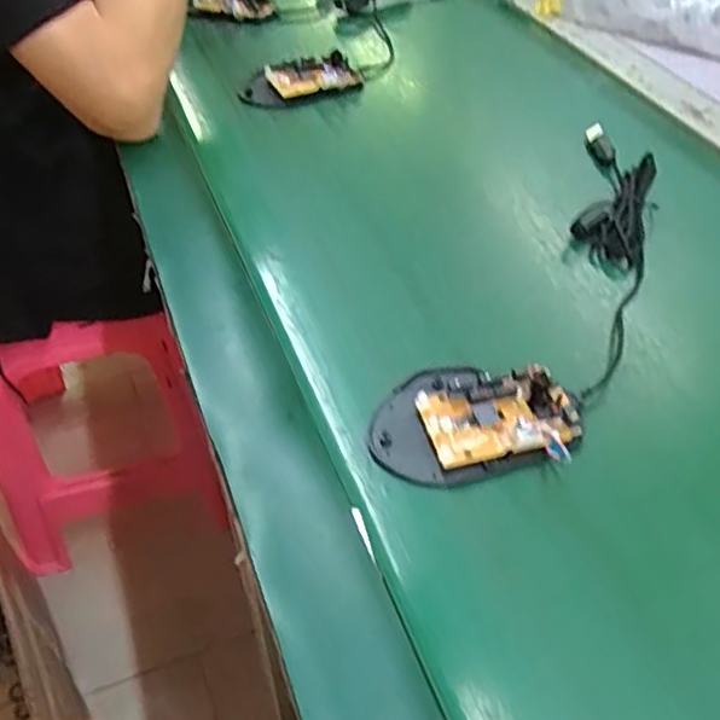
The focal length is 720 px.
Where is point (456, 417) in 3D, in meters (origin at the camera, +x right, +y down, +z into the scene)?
(0.050, 0.030, 0.374)

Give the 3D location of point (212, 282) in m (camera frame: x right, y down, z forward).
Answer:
(-0.094, -0.049, 0.458)

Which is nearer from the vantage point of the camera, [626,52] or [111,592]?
[626,52]

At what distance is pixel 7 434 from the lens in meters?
0.934

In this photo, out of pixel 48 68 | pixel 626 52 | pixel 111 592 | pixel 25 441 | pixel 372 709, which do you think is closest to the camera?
pixel 372 709

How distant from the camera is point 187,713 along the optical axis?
0.979 metres

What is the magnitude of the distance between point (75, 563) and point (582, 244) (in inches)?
39.47

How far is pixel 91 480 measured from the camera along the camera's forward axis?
101.5cm

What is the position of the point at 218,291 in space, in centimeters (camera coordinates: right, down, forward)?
(-8.9, -4.3, 45.1)

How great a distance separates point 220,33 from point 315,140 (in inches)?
7.22

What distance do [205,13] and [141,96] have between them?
0.781 feet

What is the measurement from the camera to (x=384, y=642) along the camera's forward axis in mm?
301

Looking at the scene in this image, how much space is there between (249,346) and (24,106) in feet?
1.308

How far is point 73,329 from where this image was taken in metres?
0.858

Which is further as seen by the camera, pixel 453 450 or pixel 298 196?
pixel 298 196

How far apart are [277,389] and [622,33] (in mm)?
549

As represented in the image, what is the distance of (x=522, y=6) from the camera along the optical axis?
2.512ft

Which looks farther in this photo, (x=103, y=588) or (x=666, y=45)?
(x=103, y=588)

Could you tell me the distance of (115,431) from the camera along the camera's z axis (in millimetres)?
1476

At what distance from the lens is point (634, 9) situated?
0.693 meters

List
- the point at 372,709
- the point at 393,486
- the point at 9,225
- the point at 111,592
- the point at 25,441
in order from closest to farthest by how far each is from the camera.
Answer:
the point at 372,709, the point at 393,486, the point at 9,225, the point at 25,441, the point at 111,592

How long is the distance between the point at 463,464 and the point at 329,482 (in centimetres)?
6.7

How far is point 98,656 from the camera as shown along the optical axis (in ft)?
3.417
